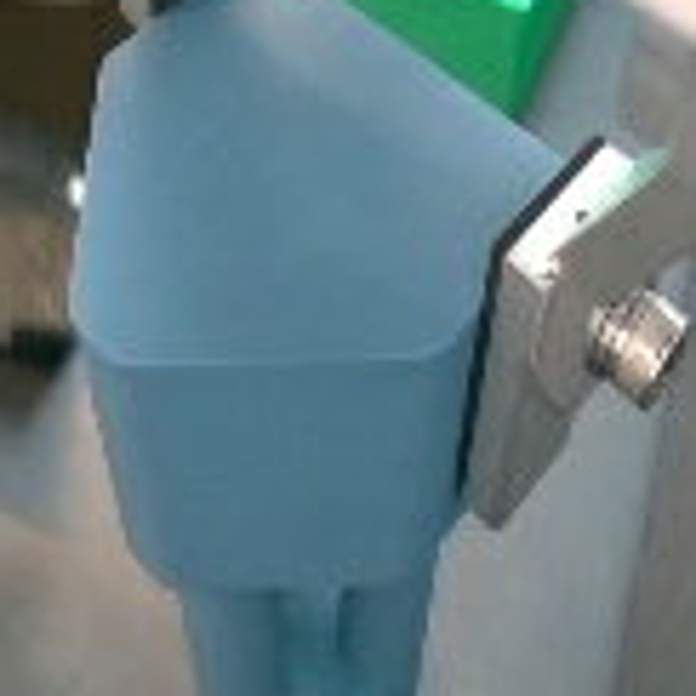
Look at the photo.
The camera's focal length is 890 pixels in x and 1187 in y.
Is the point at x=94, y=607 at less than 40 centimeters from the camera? Yes
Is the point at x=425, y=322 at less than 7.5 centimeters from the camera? No
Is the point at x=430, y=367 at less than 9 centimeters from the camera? No
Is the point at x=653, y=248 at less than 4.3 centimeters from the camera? No
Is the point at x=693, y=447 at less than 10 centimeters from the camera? No
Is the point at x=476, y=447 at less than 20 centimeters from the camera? Yes
